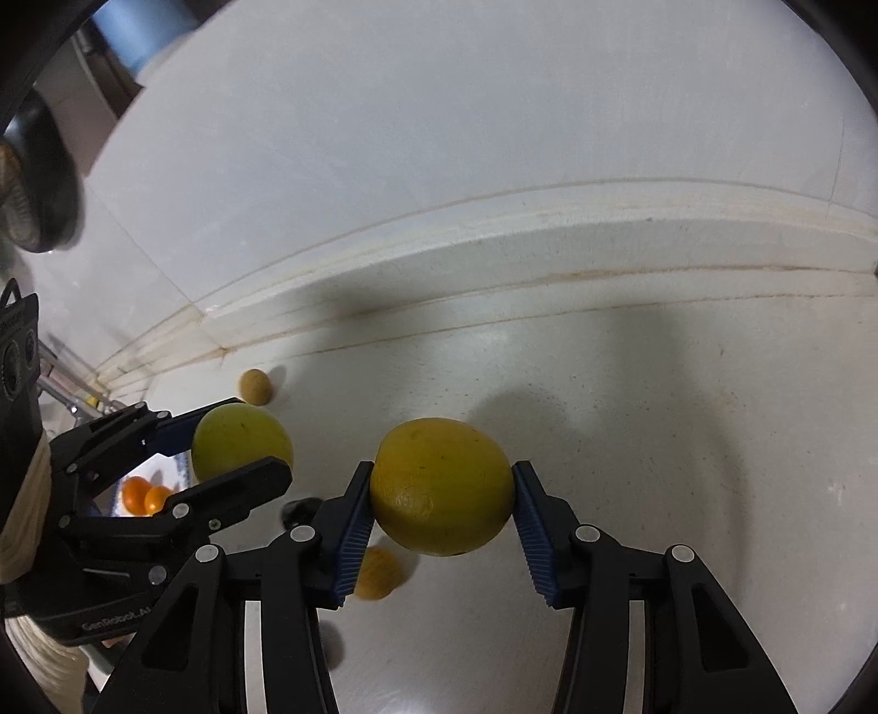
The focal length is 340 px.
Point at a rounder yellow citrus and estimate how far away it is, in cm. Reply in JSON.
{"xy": [443, 485], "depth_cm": 9.3}
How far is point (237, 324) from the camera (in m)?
0.267
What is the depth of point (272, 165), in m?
0.156
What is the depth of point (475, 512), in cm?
9.3
